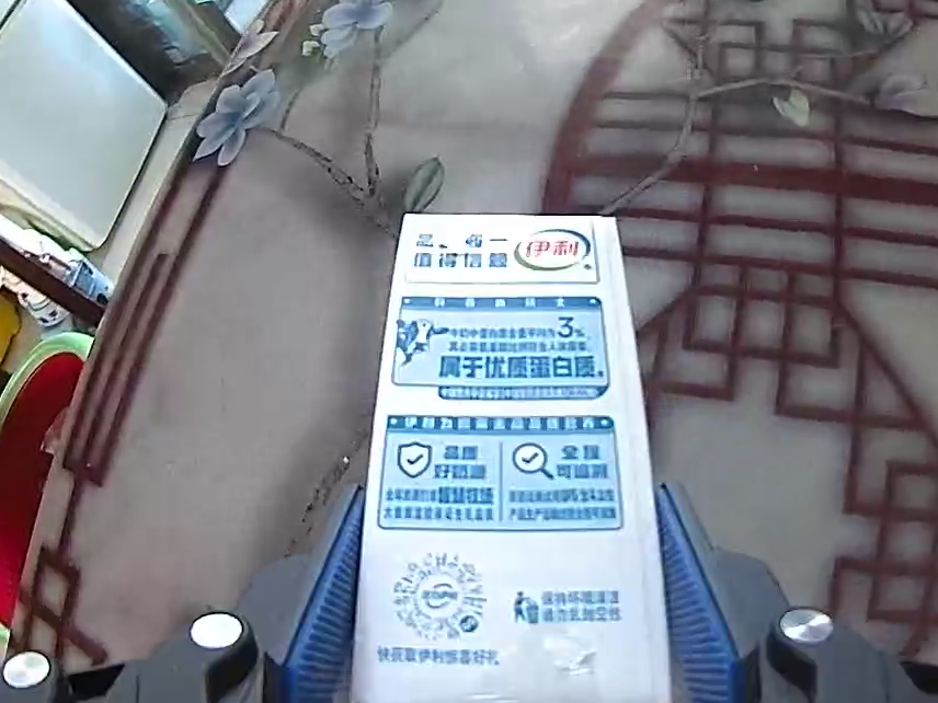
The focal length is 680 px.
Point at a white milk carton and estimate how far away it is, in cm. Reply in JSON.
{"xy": [507, 559], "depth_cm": 10.7}
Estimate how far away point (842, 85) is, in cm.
24.0
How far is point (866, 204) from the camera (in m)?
0.22
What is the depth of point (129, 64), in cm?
168.8
